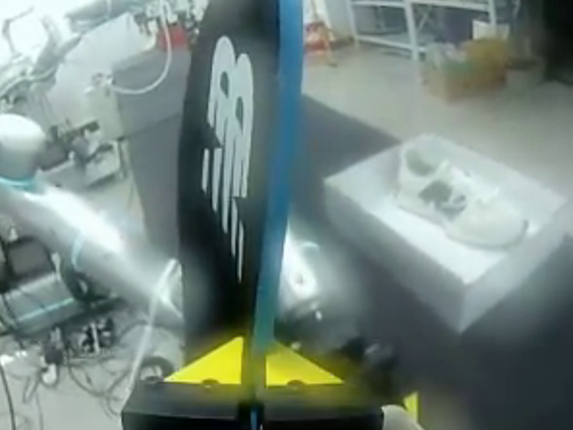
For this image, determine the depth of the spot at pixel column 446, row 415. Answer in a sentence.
The spot at pixel column 446, row 415 lies at roughly 0.45 m from the camera.
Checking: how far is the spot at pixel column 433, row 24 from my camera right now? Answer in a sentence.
Looking through the camera, the spot at pixel column 433, row 24 is about 3.77 m away.
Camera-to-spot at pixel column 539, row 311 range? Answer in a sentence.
The spot at pixel column 539, row 311 sits 0.53 m from the camera.
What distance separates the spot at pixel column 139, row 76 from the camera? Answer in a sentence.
By my estimate, the spot at pixel column 139, row 76 is 2.72 m from the camera.
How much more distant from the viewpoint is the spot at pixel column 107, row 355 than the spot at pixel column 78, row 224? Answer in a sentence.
Subtracting the depth of the spot at pixel column 78, row 224 from that of the spot at pixel column 107, row 355 gives 1.07 m.
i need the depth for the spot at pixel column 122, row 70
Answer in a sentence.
The spot at pixel column 122, row 70 has a depth from the camera of 3.24 m.
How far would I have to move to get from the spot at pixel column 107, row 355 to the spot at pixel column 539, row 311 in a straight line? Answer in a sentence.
From the spot at pixel column 107, row 355 to the spot at pixel column 539, row 311 it is 1.69 m.
